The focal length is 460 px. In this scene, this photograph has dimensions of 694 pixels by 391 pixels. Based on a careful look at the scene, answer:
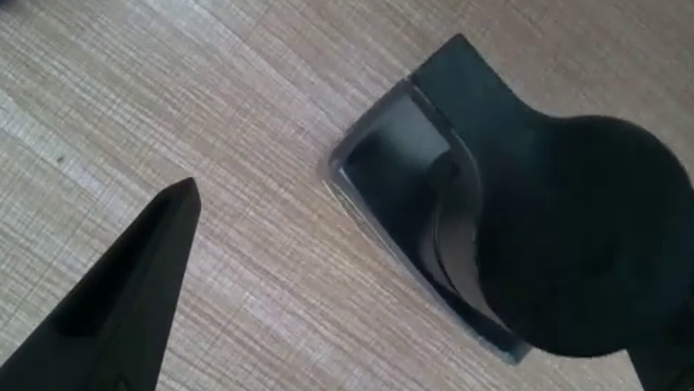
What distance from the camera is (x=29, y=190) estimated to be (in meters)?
0.176

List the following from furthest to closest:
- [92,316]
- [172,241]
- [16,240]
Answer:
1. [16,240]
2. [172,241]
3. [92,316]

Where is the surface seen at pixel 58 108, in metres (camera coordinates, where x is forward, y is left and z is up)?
(0.176, 0.110, 0.033)

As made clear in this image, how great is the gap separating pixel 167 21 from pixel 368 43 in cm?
7.9

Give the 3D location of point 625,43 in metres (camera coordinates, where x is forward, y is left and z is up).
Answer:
(0.205, -0.122, 0.066)

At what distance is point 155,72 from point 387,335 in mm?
141

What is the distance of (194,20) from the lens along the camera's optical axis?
7.17 inches

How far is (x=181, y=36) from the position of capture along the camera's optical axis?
0.182 meters

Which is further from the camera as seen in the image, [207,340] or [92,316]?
[207,340]

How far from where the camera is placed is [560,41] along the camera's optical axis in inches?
7.91

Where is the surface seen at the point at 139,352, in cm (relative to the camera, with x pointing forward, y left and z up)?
(8.3, 3.8, -2.9)

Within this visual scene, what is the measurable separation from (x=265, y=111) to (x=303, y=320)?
0.087 m

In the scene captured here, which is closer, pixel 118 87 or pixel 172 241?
pixel 172 241

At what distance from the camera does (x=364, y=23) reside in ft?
0.625

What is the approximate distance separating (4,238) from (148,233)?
0.121 meters

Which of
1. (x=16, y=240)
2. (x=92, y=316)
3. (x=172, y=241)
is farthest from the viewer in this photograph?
(x=16, y=240)

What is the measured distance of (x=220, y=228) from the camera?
0.605ft

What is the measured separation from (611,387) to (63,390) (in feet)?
0.737

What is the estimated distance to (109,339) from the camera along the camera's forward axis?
0.235 ft

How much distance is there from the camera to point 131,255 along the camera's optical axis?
0.292ft

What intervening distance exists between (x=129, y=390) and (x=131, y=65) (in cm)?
14.0

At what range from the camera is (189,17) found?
18.2 centimetres

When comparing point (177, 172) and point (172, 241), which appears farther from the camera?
point (177, 172)
